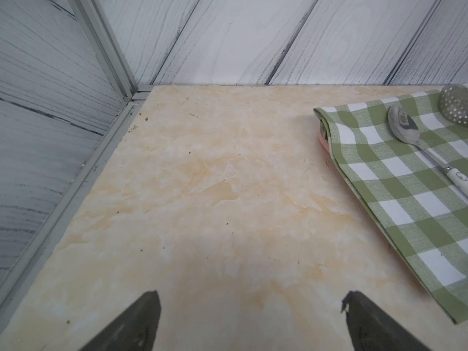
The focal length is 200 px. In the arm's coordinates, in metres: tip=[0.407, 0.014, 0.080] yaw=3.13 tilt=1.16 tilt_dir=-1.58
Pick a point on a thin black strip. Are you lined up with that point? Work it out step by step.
Thin black strip: pixel (390, 76)
Spot straight below the gripper: (247, 319)
Offset right in the image: about 0.249 m
Offset up in the image: about 0.329 m
Image right, in the arm's axes = (cos(yaw), sin(yaw)) = (cos(3.13), sin(3.13)) = (-1.000, 0.012)
Image up, in the arm's axes = (-sin(yaw), cos(yaw)) = (-0.012, -1.000)
Move = offset right * image right + offset up * image up = 0.249 * (-1.000, 0.012) + 0.329 * (-0.012, -1.000) = (-0.253, -0.326) m
Target = tip + move = (0.407, 0.014) + (-0.253, -0.326) = (0.154, -0.312) m
Distance to move = sqrt((-0.253)^2 + (-0.326)^2) = 0.413 m
Lined up (within 0.02 m)? 0.413 >= 0.02, so no
